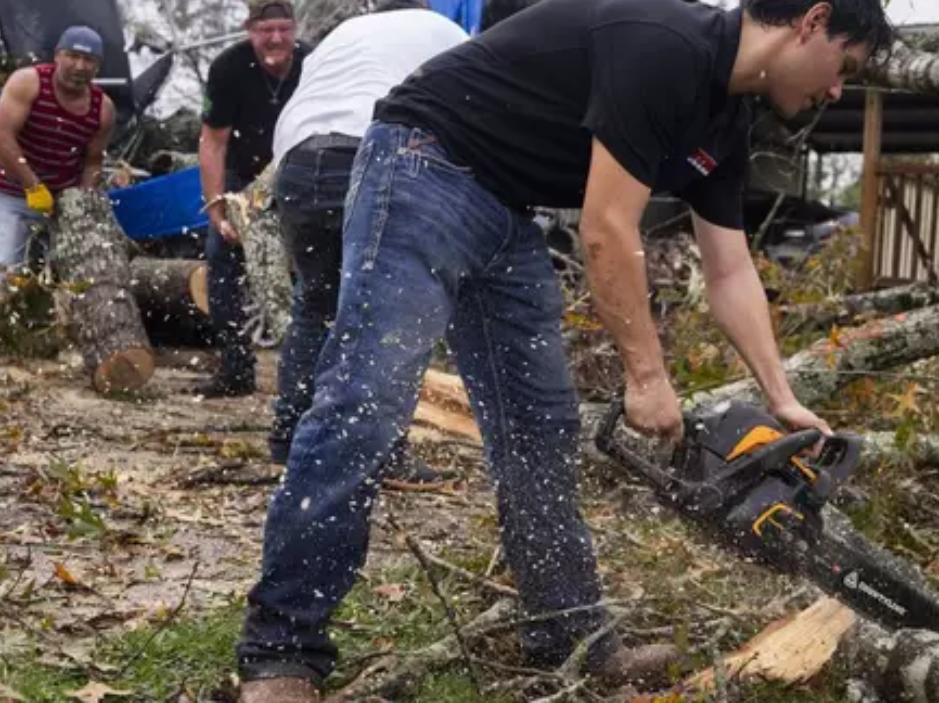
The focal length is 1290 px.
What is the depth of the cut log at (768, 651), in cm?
263.3
